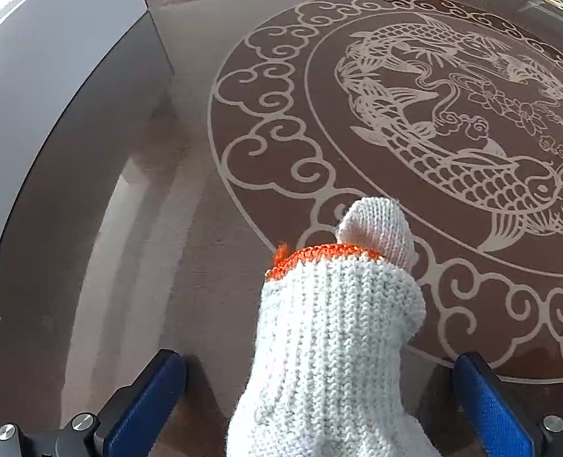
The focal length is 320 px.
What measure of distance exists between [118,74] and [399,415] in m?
0.270

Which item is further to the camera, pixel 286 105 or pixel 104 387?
pixel 286 105

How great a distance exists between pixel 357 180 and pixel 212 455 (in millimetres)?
129

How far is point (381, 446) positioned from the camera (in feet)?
0.186

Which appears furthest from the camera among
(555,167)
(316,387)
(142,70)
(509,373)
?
(142,70)

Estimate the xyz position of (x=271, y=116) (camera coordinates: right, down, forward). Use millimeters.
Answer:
(-6, -59, 161)

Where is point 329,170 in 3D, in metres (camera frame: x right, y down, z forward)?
(0.021, -0.026, 0.142)

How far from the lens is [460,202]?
129mm

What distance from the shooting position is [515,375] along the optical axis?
0.093 meters

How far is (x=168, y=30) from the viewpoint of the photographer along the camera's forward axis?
8.94 inches

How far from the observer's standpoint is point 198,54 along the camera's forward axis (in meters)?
0.199

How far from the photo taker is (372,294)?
0.076 m

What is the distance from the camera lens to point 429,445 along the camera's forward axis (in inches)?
2.70

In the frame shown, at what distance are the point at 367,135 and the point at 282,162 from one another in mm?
44

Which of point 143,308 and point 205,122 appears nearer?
point 143,308

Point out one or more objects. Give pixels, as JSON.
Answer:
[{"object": "brown glass table", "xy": [231, 120]}]

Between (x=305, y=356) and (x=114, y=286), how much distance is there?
0.332 ft

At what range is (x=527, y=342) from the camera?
98 millimetres
